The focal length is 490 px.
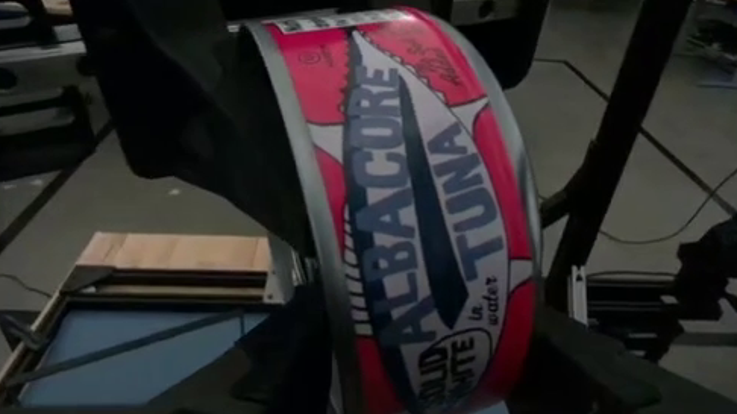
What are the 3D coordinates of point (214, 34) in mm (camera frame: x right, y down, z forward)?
(-37, -41, 118)

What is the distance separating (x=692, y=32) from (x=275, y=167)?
6.314 m

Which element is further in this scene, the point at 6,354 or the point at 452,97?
the point at 6,354

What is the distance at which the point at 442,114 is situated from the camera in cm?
7.9

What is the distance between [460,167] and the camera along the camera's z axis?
0.078m

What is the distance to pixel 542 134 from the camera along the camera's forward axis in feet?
11.204

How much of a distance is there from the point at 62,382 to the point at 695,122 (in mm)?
4333

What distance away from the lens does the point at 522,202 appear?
0.264ft

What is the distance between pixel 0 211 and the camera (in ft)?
7.712

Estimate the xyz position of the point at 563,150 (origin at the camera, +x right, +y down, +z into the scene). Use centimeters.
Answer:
(128.0, -36.7, 322.5)

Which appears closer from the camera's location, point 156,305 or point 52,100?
point 52,100

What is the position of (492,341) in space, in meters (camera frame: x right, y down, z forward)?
(0.021, 0.023, 0.081)

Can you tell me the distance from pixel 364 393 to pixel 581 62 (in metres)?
5.284

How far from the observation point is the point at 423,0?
0.134 metres

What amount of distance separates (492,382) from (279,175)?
5.5 cm

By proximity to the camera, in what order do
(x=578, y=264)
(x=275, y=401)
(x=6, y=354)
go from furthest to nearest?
(x=6, y=354), (x=578, y=264), (x=275, y=401)

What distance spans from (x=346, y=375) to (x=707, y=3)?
20.597 ft

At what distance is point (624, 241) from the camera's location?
94.57 inches

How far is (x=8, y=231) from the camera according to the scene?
87.87 inches

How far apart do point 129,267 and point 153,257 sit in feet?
0.138

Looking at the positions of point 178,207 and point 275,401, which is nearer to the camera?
point 275,401

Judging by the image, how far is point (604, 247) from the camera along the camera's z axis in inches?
92.41

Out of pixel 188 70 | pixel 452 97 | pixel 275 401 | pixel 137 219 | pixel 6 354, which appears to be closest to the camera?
pixel 275 401
